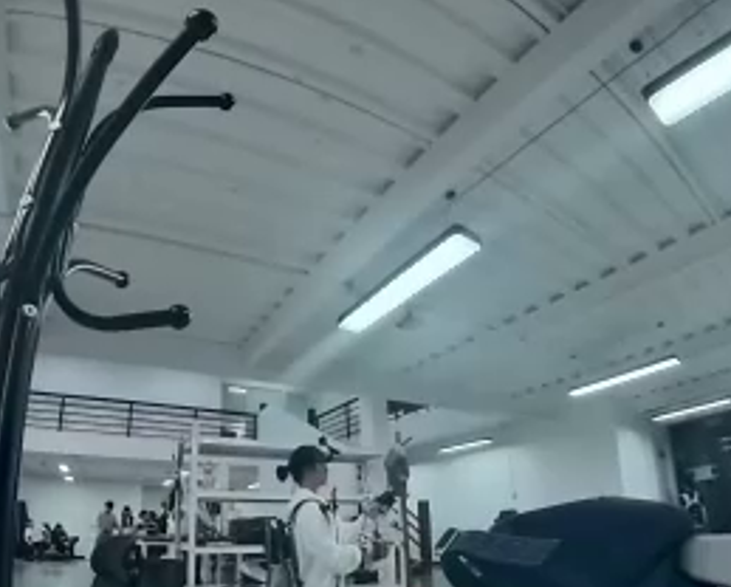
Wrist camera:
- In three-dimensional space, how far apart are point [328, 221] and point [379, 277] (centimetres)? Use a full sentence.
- The distance from point [328, 221] to point [379, 277] is 68.0 cm.
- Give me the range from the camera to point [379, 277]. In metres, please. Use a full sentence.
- Point [379, 277] appears at a camera distance of 3.116 m.
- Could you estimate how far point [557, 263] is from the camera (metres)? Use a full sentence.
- The z-distance from the camera to point [557, 263] is 3.087 m.
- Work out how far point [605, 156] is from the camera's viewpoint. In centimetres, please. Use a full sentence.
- The camera sees point [605, 156] at a depth of 223.8 cm.
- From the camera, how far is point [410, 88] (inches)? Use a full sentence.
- Point [410, 88] appears at a camera distance of 74.7 in.
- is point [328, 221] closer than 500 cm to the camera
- Yes.
